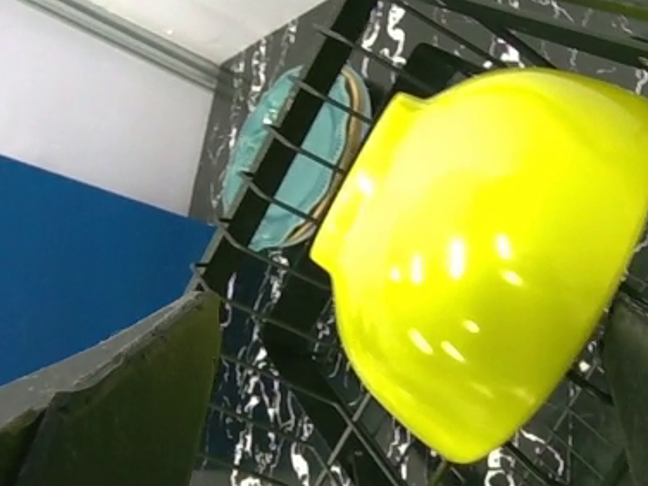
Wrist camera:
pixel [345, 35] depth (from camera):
0.276 m
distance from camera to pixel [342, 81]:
0.646 m
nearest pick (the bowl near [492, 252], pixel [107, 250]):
the bowl near [492, 252]
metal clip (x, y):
not in this picture
